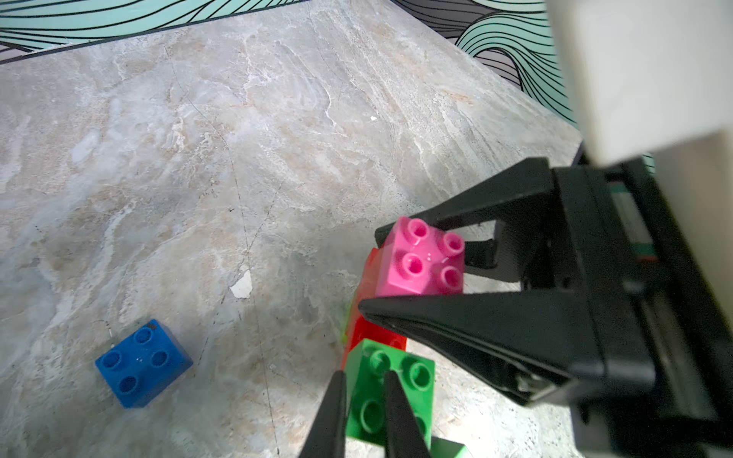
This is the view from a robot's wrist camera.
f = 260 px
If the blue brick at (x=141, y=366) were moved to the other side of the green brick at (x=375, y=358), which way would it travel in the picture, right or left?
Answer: Right
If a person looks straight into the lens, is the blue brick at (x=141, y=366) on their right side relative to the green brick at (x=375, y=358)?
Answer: Yes
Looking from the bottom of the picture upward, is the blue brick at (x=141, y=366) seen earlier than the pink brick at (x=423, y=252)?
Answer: Yes
